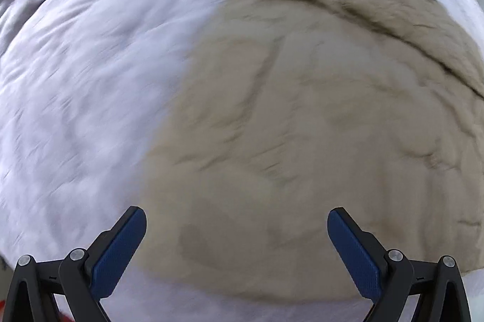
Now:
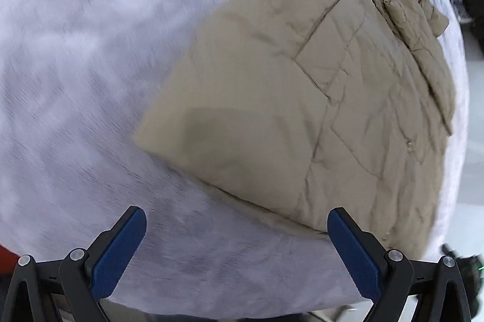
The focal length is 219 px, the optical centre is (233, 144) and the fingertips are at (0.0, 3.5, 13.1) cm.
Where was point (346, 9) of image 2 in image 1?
[287, 55]
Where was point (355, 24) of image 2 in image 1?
[300, 69]
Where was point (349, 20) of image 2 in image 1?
[292, 68]
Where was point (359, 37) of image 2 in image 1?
[311, 80]
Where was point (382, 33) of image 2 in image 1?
[352, 46]
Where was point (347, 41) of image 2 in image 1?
[294, 98]
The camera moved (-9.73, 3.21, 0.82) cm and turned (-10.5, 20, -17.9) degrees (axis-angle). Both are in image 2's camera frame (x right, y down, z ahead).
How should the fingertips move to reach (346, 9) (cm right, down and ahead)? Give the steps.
Same point in image 1: (287, 55)
Lens distortion: too large to triangulate
Depth by eye ≈ 16.1 cm
Right of the camera ≈ 10.9 cm
Down from the camera ≈ -13.2 cm
Offset = (right, down, depth) - fingertips = (10.9, -13.2, 16.1) - (0.0, 3.5, 13.1) = (10.9, -16.7, 3.0) cm
Between the fingers? no
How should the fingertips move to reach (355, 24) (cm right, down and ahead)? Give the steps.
Same point in image 1: (300, 69)
Lens distortion: too large to triangulate
Depth by eye ≈ 16.4 cm
Right of the camera ≈ 11.7 cm
Down from the camera ≈ -11.6 cm
Offset = (right, down, depth) - fingertips = (11.7, -11.6, 16.4) - (0.0, 3.5, 13.1) = (11.7, -15.1, 3.3) cm
Between the fingers? no
